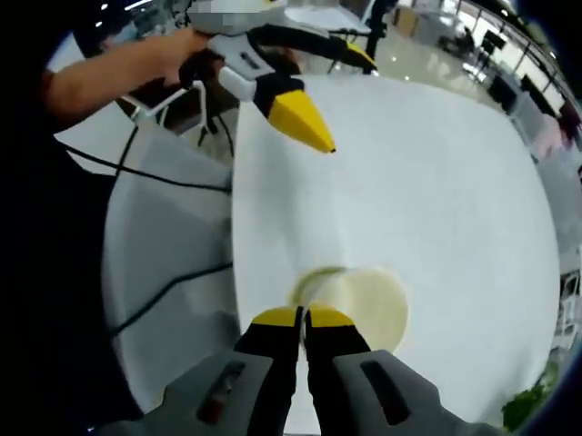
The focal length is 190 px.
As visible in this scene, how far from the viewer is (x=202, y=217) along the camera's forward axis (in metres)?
0.265

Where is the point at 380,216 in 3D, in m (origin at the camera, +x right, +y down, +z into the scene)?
(0.121, -0.007, 0.277)

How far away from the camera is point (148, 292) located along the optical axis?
0.544 feet

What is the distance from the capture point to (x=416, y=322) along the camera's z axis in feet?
0.736

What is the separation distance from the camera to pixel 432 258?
25.3cm

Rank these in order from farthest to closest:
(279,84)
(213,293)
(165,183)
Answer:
(213,293)
(165,183)
(279,84)

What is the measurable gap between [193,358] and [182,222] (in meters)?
0.198

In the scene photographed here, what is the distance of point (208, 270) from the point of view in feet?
0.850

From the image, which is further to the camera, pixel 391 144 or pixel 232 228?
pixel 391 144

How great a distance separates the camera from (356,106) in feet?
1.160

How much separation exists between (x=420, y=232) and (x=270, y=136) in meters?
0.310

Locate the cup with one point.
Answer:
(364,307)

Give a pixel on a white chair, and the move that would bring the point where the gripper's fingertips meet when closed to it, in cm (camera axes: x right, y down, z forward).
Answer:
[164, 236], offset (-18.8, -3.5, 7.5)

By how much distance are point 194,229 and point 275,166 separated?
0.163 metres

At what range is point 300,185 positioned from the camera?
0.974 feet

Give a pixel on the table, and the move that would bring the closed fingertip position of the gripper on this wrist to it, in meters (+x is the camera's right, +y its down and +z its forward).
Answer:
(436,182), offset (0.246, -0.129, 0.166)

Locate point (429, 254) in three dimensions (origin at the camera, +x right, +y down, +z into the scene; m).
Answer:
(0.205, 0.054, 0.255)

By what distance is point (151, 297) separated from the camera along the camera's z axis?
0.168 meters

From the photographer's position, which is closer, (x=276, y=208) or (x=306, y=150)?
(x=276, y=208)

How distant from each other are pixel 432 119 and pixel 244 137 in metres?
0.445
